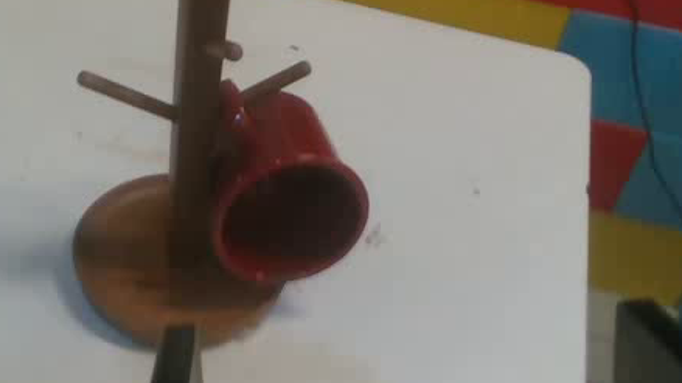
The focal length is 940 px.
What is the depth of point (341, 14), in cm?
90.3
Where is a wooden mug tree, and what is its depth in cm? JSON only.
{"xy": [149, 273], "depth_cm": 62.3}
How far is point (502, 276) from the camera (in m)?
0.670
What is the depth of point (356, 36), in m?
0.877
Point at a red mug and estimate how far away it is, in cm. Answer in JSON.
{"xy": [291, 208], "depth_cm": 64.5}
